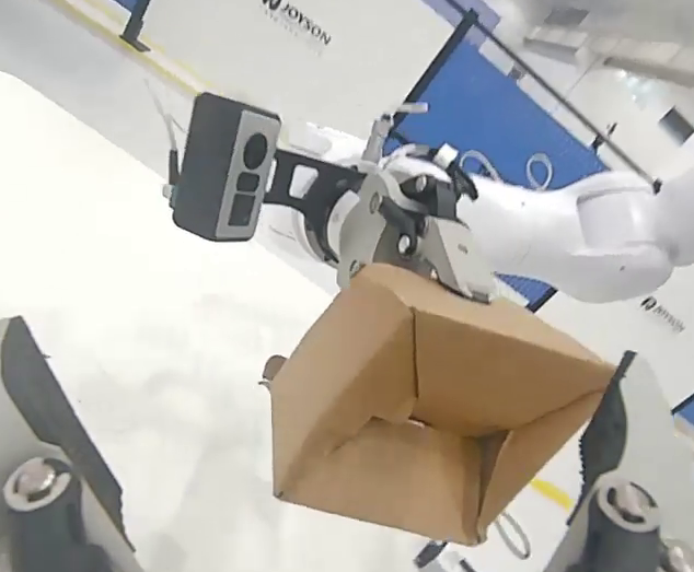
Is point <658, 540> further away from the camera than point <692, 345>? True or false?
false

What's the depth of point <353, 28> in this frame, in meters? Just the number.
2.73

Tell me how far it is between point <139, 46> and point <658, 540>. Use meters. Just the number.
3.28

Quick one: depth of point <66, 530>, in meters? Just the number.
0.07

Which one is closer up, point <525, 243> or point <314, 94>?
point <525, 243>

